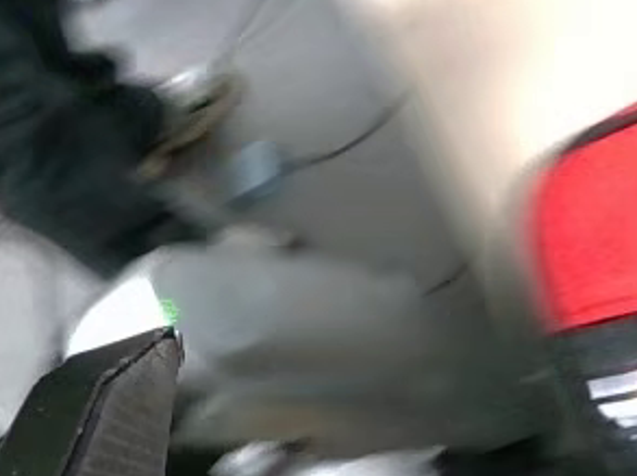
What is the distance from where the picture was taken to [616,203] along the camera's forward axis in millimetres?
178

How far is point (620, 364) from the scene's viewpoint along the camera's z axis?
16.2 centimetres

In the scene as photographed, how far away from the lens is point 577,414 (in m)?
0.163

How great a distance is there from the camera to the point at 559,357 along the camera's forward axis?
0.553 ft

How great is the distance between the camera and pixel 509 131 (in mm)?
222

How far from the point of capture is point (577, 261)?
0.174m

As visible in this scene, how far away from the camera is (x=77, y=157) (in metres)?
0.913

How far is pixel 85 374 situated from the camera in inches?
3.28
